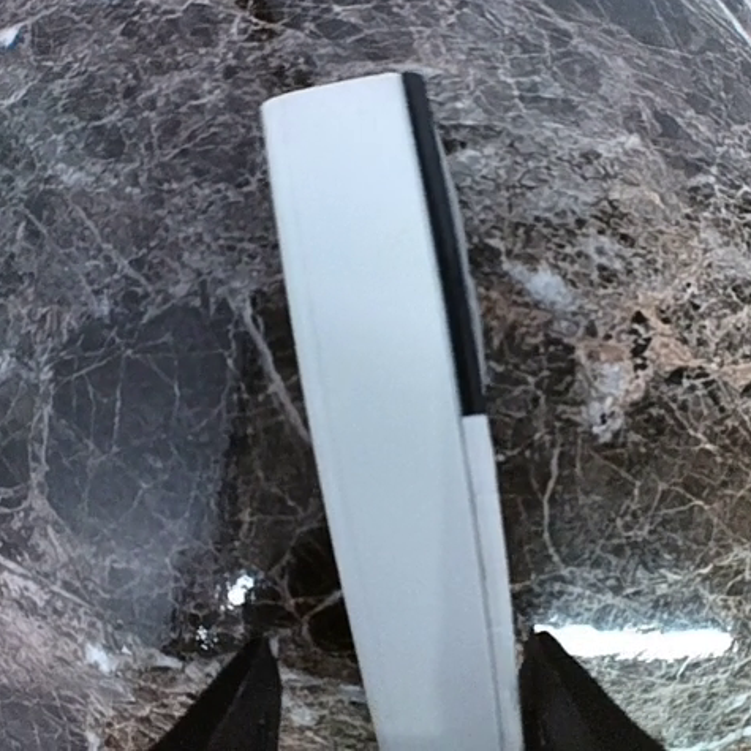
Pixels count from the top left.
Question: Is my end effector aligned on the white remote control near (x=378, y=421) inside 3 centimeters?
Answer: Nope

